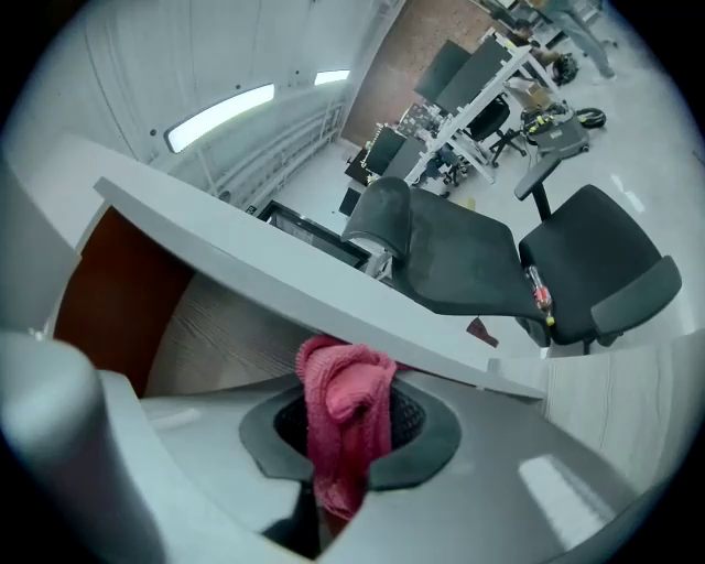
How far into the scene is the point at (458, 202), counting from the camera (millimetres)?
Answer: Approx. 1980 mm
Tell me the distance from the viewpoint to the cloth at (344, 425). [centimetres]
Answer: Approx. 7.3 cm
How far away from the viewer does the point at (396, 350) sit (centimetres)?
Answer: Approx. 8.9 cm
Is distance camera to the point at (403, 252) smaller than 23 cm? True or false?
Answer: False
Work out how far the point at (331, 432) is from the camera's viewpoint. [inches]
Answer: Approx. 2.7 in
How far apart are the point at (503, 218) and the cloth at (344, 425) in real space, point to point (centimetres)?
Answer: Approx. 205.2 cm
